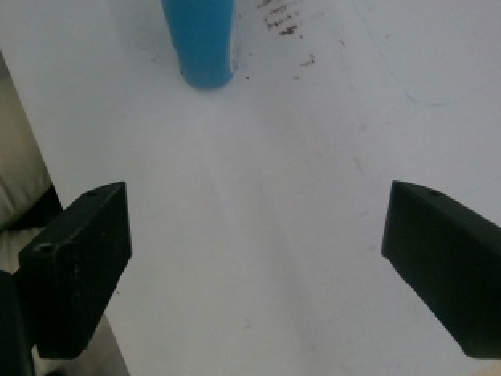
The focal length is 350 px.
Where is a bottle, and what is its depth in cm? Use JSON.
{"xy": [199, 10], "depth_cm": 18.6}
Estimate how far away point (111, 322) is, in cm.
27.8
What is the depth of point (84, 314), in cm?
7.2
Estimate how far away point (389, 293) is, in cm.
27.2
